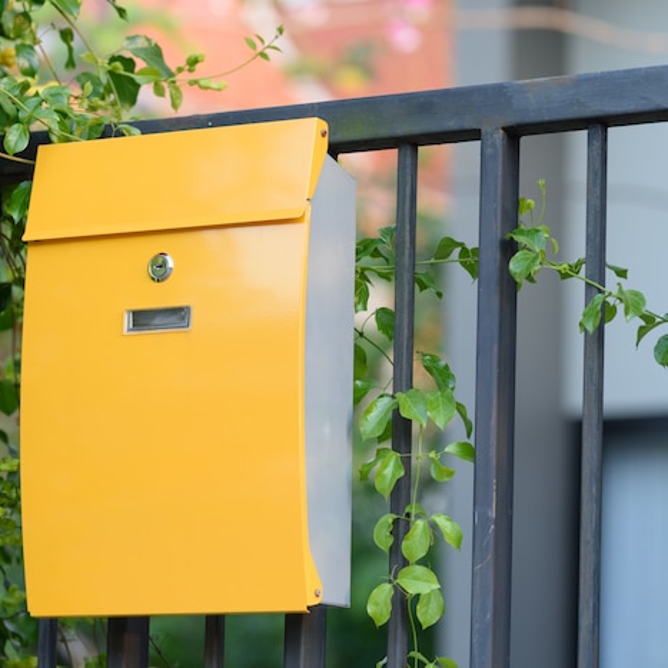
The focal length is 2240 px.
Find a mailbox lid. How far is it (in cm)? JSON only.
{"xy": [176, 179], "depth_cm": 191.1}
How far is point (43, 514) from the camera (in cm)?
191.7
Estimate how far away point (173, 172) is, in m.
1.916
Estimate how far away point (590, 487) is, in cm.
184.6
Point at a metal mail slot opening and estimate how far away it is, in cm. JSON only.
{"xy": [158, 319], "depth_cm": 188.7}
